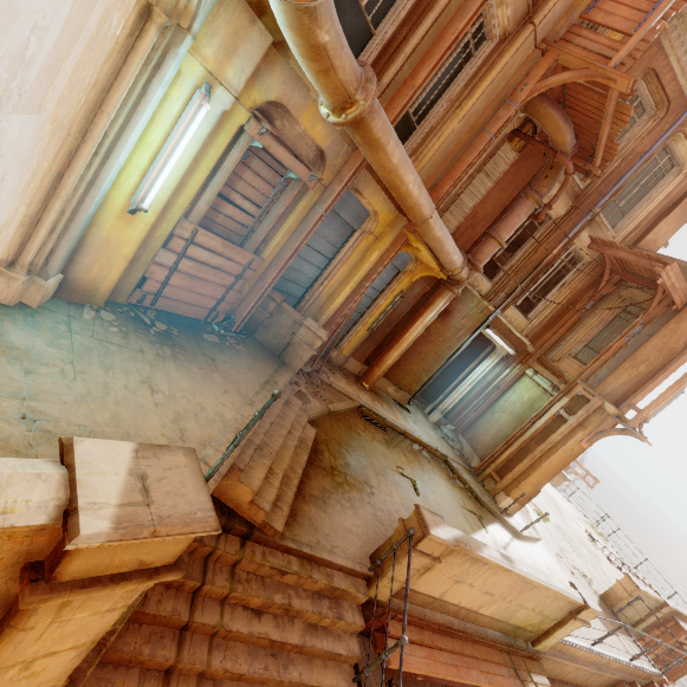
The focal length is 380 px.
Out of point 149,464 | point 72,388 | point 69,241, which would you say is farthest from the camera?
point 69,241

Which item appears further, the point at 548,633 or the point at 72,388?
the point at 548,633

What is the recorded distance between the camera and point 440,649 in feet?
21.2

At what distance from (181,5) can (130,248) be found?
2.58 meters

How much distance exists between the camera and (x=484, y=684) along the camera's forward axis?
6024mm

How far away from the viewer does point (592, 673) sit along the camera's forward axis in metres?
8.66

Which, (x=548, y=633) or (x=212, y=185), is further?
(x=548, y=633)

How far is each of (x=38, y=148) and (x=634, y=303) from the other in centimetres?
1543

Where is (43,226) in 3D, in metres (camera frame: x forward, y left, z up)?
(3.83, 2.95, 1.14)

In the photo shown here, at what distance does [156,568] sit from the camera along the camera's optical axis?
82.7 inches

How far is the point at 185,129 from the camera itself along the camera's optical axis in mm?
4210

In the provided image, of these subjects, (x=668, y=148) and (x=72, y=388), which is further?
(x=668, y=148)

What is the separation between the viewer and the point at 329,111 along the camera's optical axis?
15.0ft

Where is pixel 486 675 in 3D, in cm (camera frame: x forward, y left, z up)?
(622, -245, -568)

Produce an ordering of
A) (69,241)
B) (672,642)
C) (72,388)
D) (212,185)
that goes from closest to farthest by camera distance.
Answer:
(72,388) < (69,241) < (212,185) < (672,642)

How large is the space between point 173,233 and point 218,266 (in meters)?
0.88

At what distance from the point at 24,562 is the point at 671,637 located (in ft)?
63.2

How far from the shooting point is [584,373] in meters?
11.7

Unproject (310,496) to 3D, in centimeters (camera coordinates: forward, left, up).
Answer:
(605, 52, -248)

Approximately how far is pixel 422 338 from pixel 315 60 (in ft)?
31.4

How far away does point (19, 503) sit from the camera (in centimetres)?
156

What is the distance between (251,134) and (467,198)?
23.4 ft

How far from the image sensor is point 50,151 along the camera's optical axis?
6.83 feet
